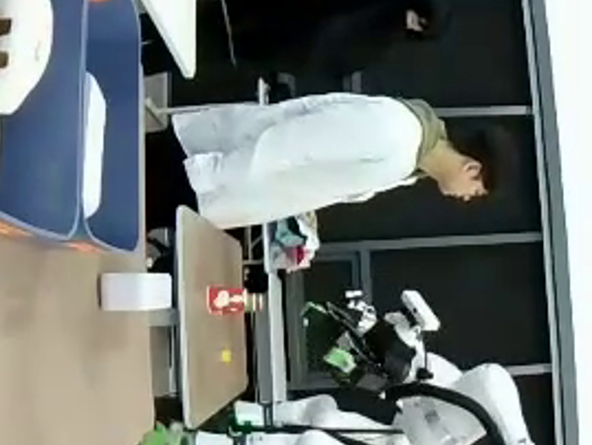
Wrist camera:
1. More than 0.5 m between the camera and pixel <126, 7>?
Yes.
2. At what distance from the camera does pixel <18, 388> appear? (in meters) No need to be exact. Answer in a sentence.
Seen from the camera, pixel <18, 388> lies at a depth of 0.7 m.
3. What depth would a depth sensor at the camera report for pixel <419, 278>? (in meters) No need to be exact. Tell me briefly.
The image puts pixel <419, 278> at a depth of 4.4 m.
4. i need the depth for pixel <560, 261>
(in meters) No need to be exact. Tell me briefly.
Along the camera's viewing axis, pixel <560, 261> is 4.1 m out.
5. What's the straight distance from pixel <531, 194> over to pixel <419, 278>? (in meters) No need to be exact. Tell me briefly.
Going straight from pixel <531, 194> to pixel <419, 278> covers 0.8 m.
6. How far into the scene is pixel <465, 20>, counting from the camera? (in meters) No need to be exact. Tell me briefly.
The depth at pixel <465, 20> is 4.4 m.
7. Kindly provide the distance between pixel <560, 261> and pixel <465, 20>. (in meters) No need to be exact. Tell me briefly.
As the crow flies, pixel <560, 261> to pixel <465, 20> is 1.5 m.
